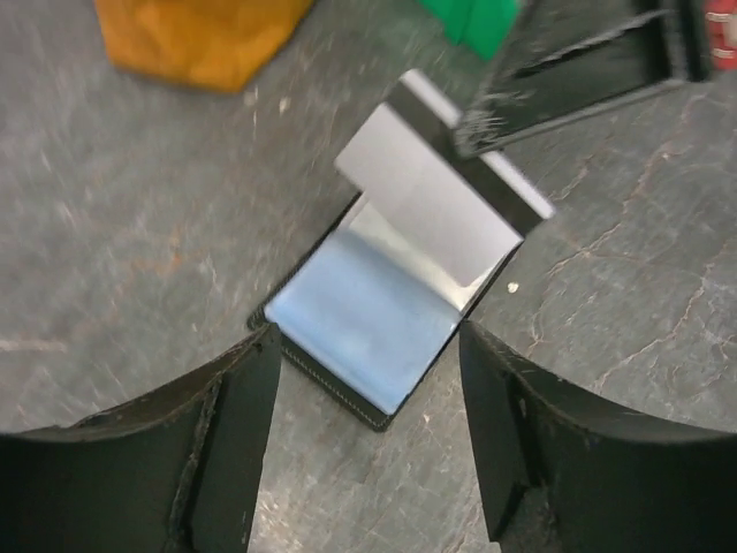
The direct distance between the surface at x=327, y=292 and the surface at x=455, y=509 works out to 14.2cm.
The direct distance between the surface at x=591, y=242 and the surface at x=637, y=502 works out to 27.4cm.
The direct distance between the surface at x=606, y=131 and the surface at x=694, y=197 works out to 7.6cm.
